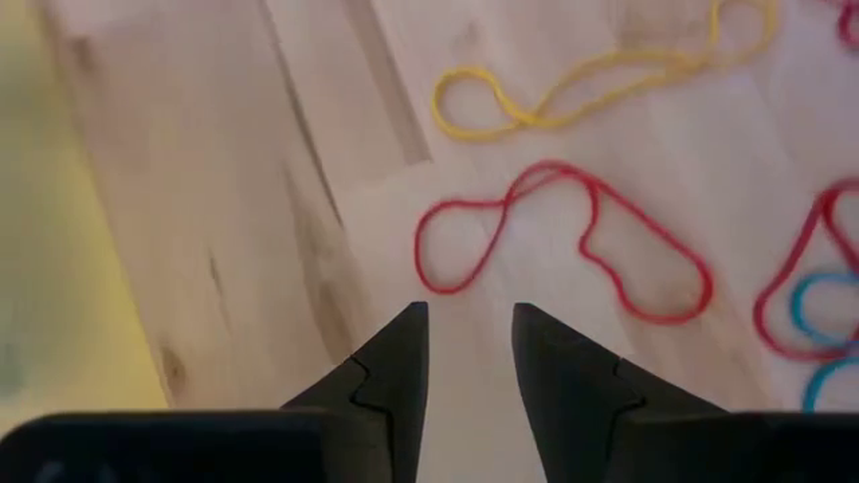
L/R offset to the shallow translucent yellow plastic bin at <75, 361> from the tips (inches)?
6.1 left

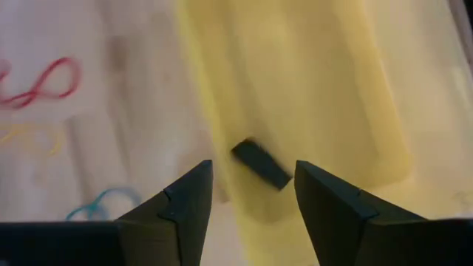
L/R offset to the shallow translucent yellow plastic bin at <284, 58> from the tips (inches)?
1.4 right

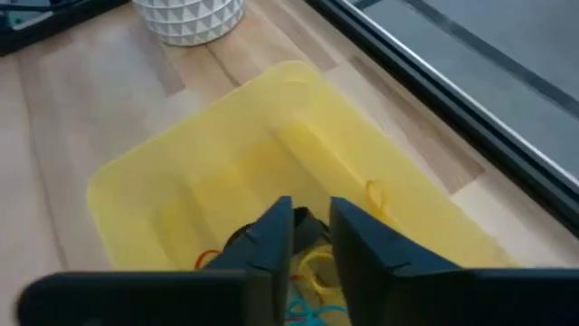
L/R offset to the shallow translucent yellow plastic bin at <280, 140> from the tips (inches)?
0.7 left

